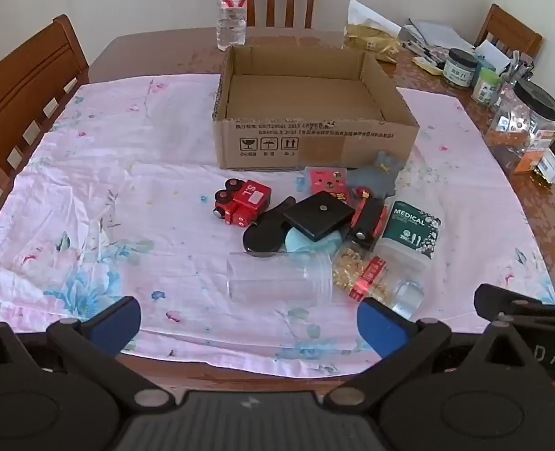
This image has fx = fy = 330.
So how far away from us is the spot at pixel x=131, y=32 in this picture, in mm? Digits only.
1230
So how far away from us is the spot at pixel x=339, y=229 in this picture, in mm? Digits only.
339
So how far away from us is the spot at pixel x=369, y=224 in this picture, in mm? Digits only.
317
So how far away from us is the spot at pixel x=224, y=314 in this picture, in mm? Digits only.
296
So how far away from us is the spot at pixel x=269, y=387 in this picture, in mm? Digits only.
257
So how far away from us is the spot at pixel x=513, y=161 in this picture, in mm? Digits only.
447
